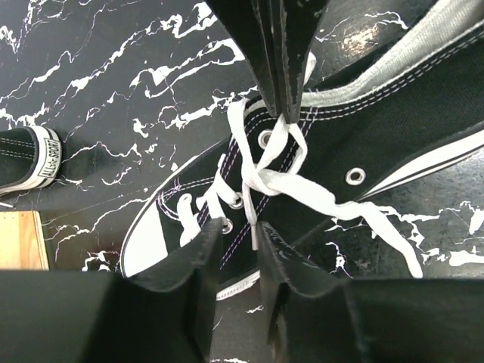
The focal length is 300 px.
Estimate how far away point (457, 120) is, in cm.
11.6
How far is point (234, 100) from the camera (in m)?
0.211
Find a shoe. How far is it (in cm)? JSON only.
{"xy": [31, 150], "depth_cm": 27.8}
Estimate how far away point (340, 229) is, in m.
0.174
